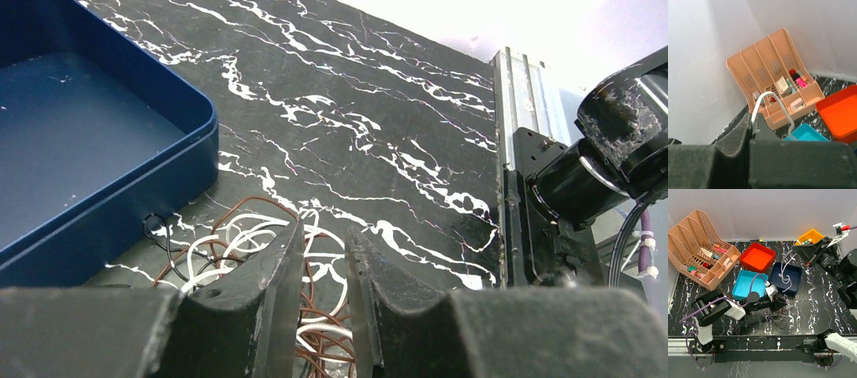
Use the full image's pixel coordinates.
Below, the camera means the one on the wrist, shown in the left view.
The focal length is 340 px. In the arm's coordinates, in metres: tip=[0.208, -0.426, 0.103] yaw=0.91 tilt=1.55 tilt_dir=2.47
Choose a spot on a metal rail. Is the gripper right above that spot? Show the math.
Metal rail: at (507, 142)
Going straight down, the gripper lands at: (289, 301)
Error right in the picture ≈ 0.231 m
Error up in the picture ≈ 0.197 m
Picture right, in the arm's axes = (cos(yaw), sin(yaw)) = (cos(0.91), sin(0.91)) = (0.614, 0.790)
Picture up, in the arm's axes = (-sin(yaw), cos(yaw)) = (-0.790, 0.614)
Move = error right × picture right + error up × picture up = 0.231 × (0.614, 0.790) + 0.197 × (-0.790, 0.614) = (-0.014, 0.303) m
Target = tip + move = (0.208, -0.426) + (-0.014, 0.303) = (0.194, -0.123) m
Length of the move = √((-0.014)² + 0.303²) = 0.303 m
Lined up (within 0.02 m)? 0.303 ≥ 0.02, so no
